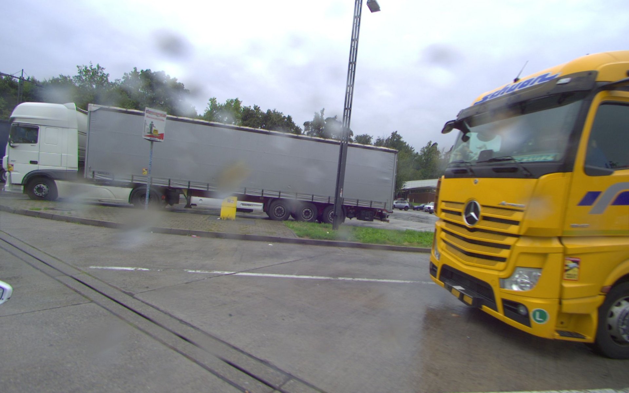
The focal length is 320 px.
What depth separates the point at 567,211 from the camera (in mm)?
3536

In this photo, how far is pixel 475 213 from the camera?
15.0 feet

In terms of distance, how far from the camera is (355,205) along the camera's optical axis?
614 inches

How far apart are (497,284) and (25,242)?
8.42 metres

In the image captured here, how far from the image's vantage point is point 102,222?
9.01 m

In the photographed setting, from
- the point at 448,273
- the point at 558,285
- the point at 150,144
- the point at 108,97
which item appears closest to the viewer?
the point at 558,285

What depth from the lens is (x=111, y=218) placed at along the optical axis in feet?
32.0

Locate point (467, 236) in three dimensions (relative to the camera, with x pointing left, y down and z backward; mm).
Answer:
(-2216, 445, -4726)

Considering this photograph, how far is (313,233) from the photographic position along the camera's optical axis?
10.4 meters

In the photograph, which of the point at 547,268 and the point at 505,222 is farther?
the point at 505,222

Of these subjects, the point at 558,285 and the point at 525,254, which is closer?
the point at 558,285

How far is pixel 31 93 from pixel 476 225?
2795 inches

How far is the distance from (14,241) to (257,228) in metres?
5.79

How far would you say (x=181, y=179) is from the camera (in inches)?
544

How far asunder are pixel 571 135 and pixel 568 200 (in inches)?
43.6

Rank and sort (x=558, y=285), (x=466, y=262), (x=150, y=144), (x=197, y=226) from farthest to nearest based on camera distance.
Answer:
(x=150, y=144), (x=197, y=226), (x=466, y=262), (x=558, y=285)

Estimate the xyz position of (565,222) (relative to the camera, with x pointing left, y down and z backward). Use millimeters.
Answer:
(-2754, 178, -3560)

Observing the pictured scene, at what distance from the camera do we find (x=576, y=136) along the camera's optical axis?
3.53m

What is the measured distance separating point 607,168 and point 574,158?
64 cm

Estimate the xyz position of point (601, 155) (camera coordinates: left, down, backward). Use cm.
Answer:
(-336, -56, -381)

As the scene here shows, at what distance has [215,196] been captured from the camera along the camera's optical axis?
580 inches

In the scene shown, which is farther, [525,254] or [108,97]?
[108,97]

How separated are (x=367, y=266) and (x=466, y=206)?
10.2ft
